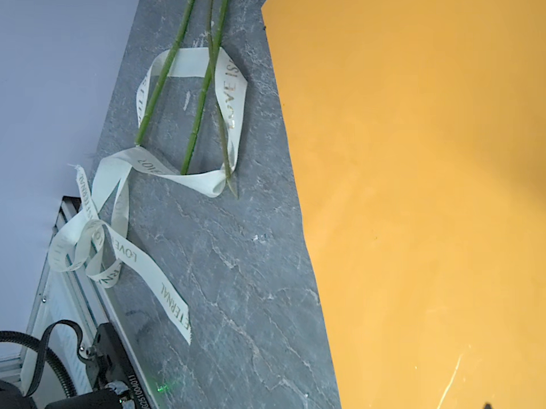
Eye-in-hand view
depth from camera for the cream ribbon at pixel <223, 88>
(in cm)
I'd say 33.8 centimetres.
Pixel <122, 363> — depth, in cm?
About 44.4 centimetres from the camera.
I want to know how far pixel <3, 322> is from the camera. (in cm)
That's 69.5 centimetres.
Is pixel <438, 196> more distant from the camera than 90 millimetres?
Yes
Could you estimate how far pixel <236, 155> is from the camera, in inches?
About 12.9 inches.
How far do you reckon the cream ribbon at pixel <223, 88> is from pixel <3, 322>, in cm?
About 56.5 centimetres.
